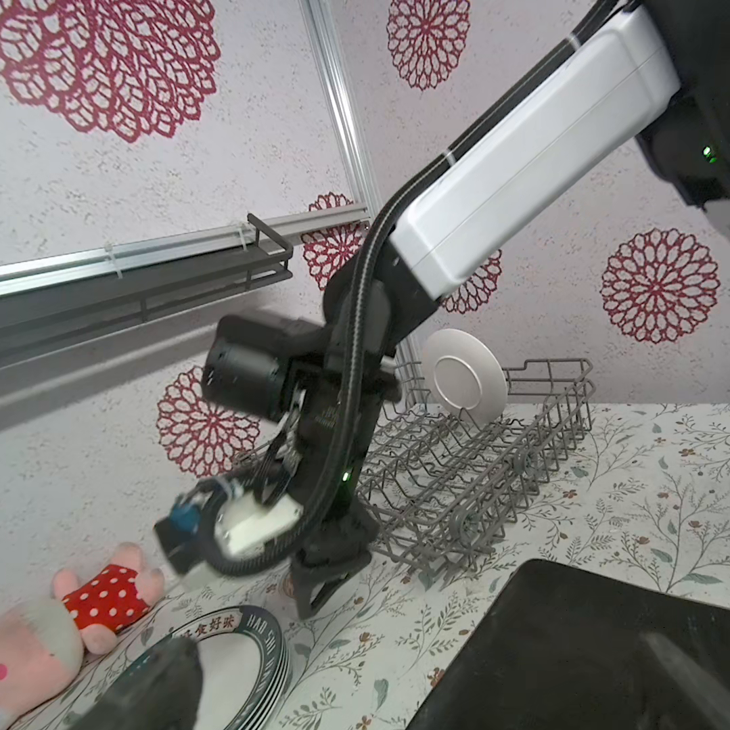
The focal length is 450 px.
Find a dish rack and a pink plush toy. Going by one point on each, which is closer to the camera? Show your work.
Dish rack: at (458, 471), depth ≈ 69.8 cm
Pink plush toy: at (25, 666), depth ≈ 47.7 cm
Depths: 47.7 < 69.8
Closer to the camera: pink plush toy
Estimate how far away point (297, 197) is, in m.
0.849
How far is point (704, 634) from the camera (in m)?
0.305
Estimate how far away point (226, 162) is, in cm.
74.5
